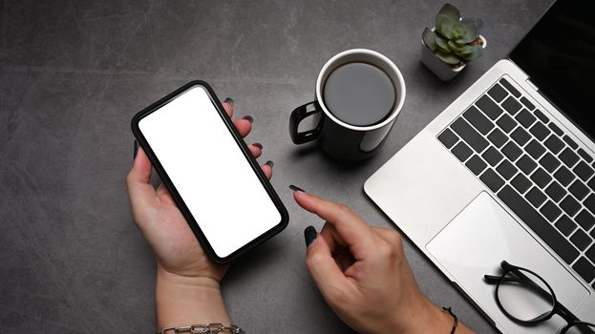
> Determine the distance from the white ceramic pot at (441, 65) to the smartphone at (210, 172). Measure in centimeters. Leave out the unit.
22.9
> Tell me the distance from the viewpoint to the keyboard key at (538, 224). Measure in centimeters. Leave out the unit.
56.5
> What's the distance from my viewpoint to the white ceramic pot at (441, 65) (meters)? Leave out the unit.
0.585
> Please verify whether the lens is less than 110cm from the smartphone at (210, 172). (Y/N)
Y
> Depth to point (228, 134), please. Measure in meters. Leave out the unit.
0.544
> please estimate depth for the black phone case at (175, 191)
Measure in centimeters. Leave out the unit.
53.5
